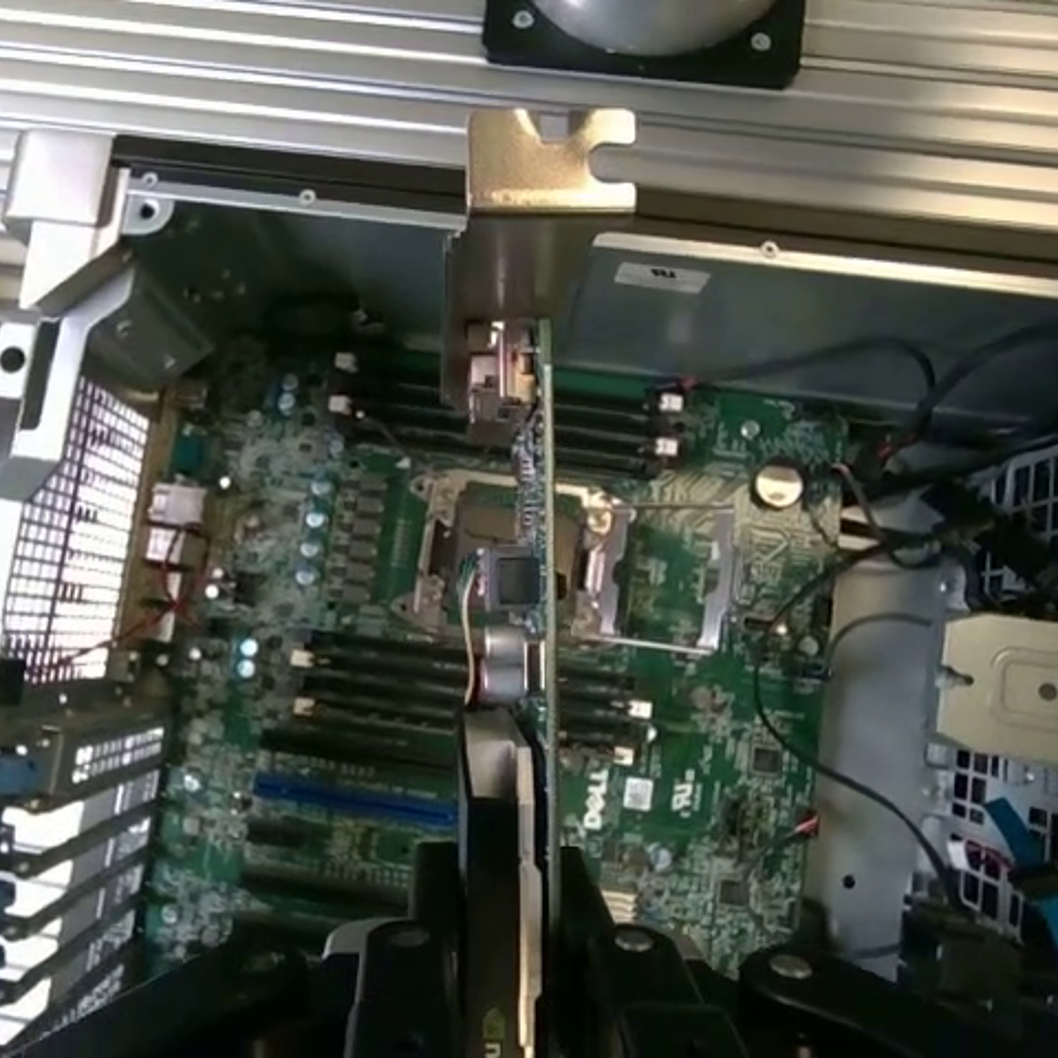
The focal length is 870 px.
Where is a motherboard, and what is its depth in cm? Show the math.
Pixel: (338, 501)
Endpoints: (153, 654), (823, 656)
Size in the image = sqrt((823 - 153)**2 + (656 - 654)**2) = 670 px
Actual size ~ 29.9 cm
Depth = focal length * actual size / size in the image = 870 * 29.9 / 670 = 38.8 cm
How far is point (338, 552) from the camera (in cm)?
40.0
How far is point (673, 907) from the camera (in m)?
0.373
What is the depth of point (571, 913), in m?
0.117
